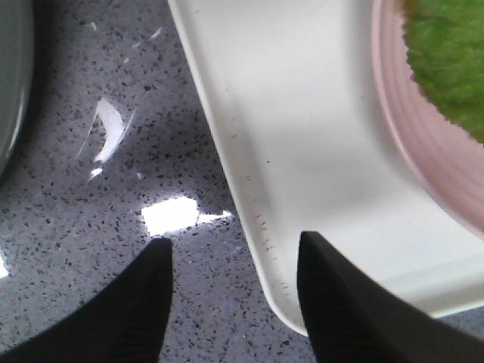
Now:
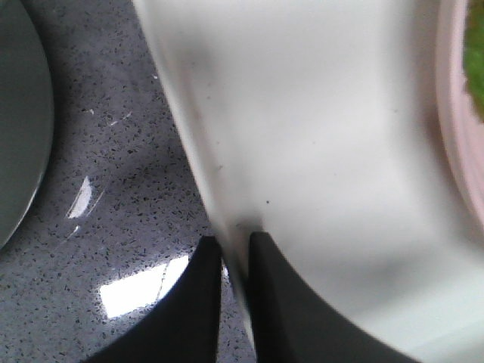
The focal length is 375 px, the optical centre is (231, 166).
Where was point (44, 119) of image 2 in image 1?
[19, 34]
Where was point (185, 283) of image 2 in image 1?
on the gripper
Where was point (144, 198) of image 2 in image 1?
[166, 155]
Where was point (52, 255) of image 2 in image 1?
[49, 221]
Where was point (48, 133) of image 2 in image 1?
[26, 56]
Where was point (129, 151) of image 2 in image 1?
[146, 87]
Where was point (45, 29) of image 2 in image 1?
out of view
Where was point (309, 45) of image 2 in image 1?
out of view
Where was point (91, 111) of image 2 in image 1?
[93, 25]
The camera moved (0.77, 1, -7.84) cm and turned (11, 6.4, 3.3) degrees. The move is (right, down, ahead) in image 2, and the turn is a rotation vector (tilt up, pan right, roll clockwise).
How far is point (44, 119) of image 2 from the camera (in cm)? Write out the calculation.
In image 1: (19, 34)
Lens distortion: small
Without the rotation = (19, 34) rotated by (-11, -6.4, -3.3) degrees = (-34, 118)
Shift in x = -34 - 44 = -78 px
Pixels from centre = -34 - 231 = -265 px
Depth = (focal length * move right - pixels from centre * move ahead) / shift = (375 * 0.77 - (-265) * (-7.84)) / (-78) = (288.75 - 2077.6) / (-78) = -1788.85 / (-78) = 22.9 cm
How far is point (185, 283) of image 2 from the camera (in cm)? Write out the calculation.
In image 1: it moves with the camera, so can't triangulate
Depth ~ 8.6 cm
